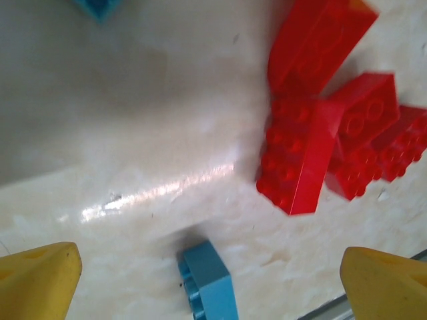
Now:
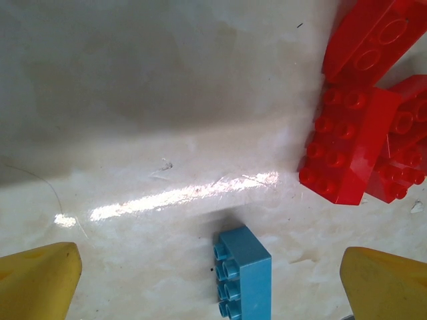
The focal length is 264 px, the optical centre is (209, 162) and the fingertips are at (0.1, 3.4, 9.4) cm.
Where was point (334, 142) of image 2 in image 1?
[284, 154]
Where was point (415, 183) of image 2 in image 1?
[374, 179]
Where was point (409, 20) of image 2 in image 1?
[344, 26]
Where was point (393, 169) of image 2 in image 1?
[350, 170]
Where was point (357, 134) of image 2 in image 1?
[303, 148]
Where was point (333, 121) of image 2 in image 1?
[282, 132]
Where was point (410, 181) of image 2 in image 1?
[368, 178]
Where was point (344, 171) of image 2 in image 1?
[296, 183]
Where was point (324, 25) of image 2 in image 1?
[262, 32]
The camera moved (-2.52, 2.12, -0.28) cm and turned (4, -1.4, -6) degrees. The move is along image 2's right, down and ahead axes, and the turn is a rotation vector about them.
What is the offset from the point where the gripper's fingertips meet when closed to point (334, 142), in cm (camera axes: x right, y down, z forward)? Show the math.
Same point in image 1: (284, 154)
Lens distortion: small
With the camera's turn undone = (284, 154) rotated by (-4, 1.4, 6) degrees = (291, 181)
Parallax in x = 291 - 334 = -43 px
Pixels from centre = 291 - 209 = 82 px
Depth = (focal length * move right - pixels from centre * move ahead) / parallax = (264 * (-2.52) - 82 * (-0.28)) / (-43) = (-665.28 - (-22.96)) / (-43) = -642.32 / (-43) = 14.9 cm
Right of the camera = (x - centre x) * depth / focal length = (334 - 209) * 14.9 / 264 = 7.1 cm
Down from the camera = (y - centre y) * depth / focal length = (142 - 162) * 14.9 / 264 = -1.1 cm
Offset = (right, down, depth) - fingertips = (7.1, -1.1, 14.9) - (0.1, 3.4, 9.4) = (7.0, -4.5, 5.5) cm
If I closed now, would that point be between the fingertips? no
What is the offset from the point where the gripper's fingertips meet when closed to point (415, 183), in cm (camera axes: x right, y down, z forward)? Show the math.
Same point in image 1: (374, 179)
Lens distortion: small
With the camera's turn undone = (374, 179) rotated by (-4, 1.4, 6) degrees = (381, 216)
Parallax in x = 381 - 415 = -34 px
Pixels from centre = 381 - 209 = 172 px
Depth = (focal length * move right - pixels from centre * move ahead) / parallax = (264 * (-2.52) - 172 * (-0.28)) / (-34) = (-665.28 - (-48.16)) / (-34) = -617.12 / (-34) = 18.2 cm
Right of the camera ≈ 14.5 cm
Down from the camera ≈ 1.5 cm
Offset = (right, down, depth) - fingertips = (14.5, 1.5, 18.2) - (0.1, 3.4, 9.4) = (14.4, -1.9, 8.8) cm
If I closed now, would that point be between the fingertips? no
